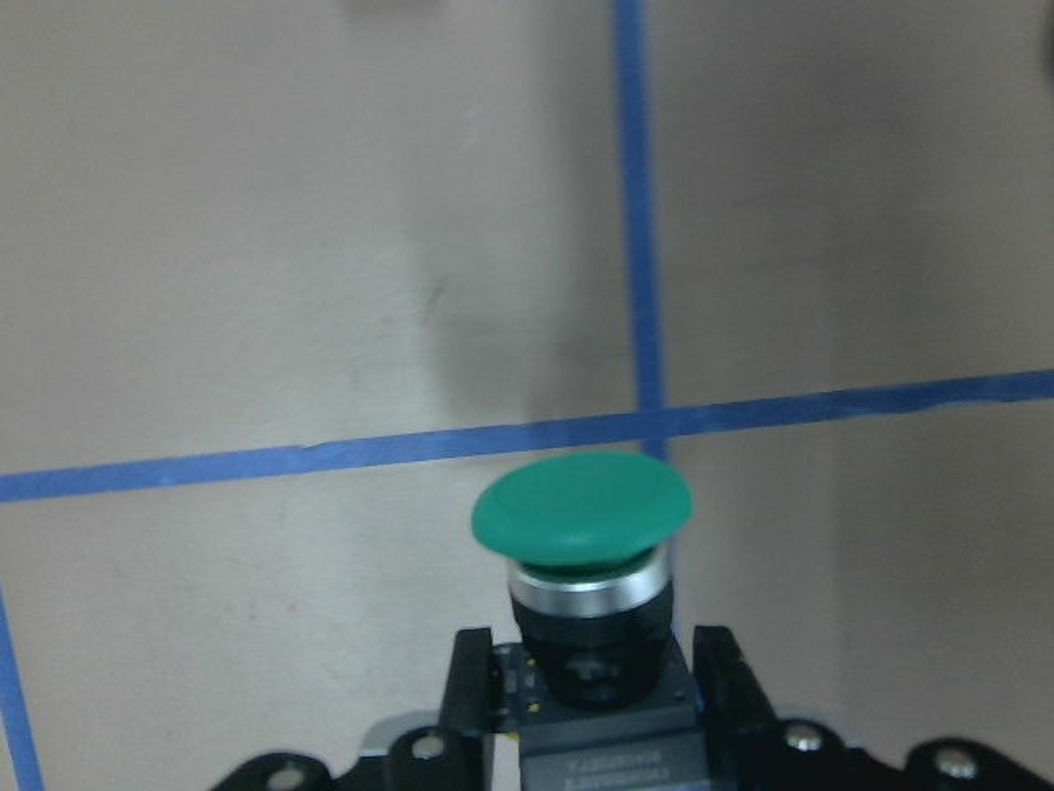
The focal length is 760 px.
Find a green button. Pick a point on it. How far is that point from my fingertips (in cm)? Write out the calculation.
Where the fingertips would meet: at (590, 672), depth ≈ 16.0 cm
Green button: at (583, 510), depth ≈ 13.4 cm
Forward = object depth - fingertip depth = 13.4 - 16.0 = -2.6 cm
Right of the fingertips ≈ -0.3 cm
Down from the fingertips ≈ -3.8 cm
Distance = sqrt(forward^2 + right^2 + down^2) = sqrt((-2.6)^2 + (-0.3)^2 + (-3.8)^2) = 4.6 cm
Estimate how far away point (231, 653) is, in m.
0.30
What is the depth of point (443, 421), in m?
0.28
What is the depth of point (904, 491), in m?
0.29
